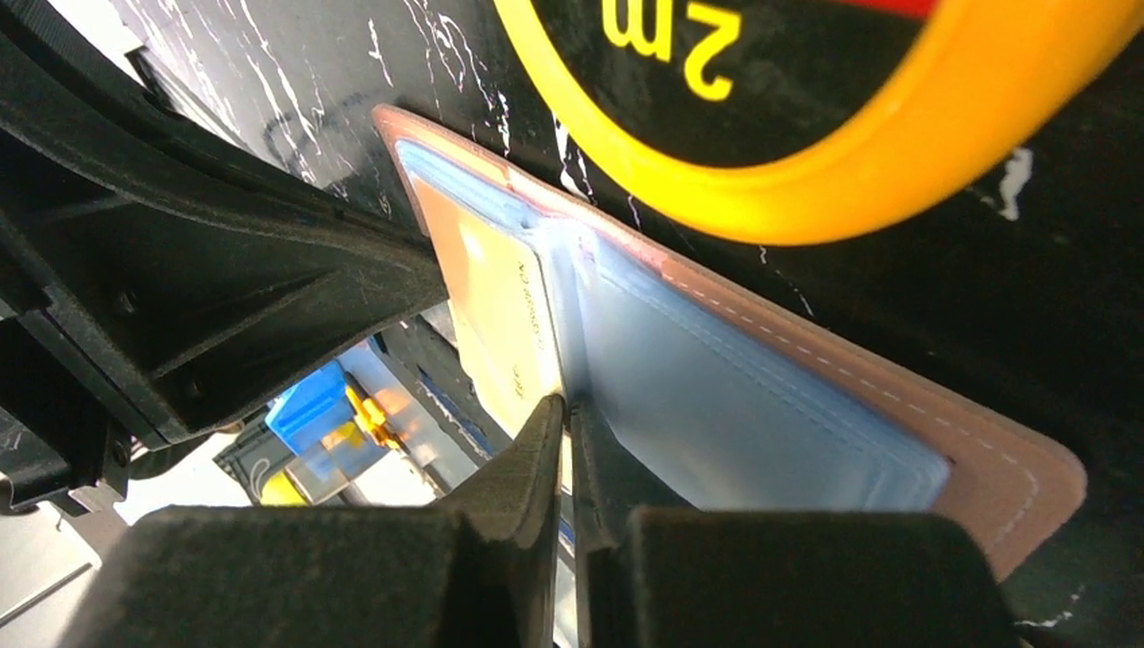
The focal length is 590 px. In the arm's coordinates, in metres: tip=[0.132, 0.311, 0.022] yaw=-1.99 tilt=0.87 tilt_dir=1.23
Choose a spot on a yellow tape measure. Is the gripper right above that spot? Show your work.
Yellow tape measure: pixel (835, 188)
Where the gripper would land: (595, 382)
Gap right in the picture ≈ 0.043 m
Gap up in the picture ≈ 0.102 m
Picture right, in the arm's axes = (cos(yaw), sin(yaw)) = (cos(-1.99), sin(-1.99)) = (-0.407, -0.913)
Picture up, in the arm's axes = (-sin(yaw), cos(yaw)) = (0.913, -0.407)
Move = gap right × picture right + gap up × picture up = 0.043 × (-0.407, -0.913) + 0.102 × (0.913, -0.407) = (0.076, -0.081) m
Target = tip + move = (0.132, 0.311) + (0.076, -0.081) = (0.208, 0.230) m
Distance to move = √(0.076² + (-0.081)²) = 0.111 m
Lined up (within 0.02 m)? 0.111 ≥ 0.02, so no
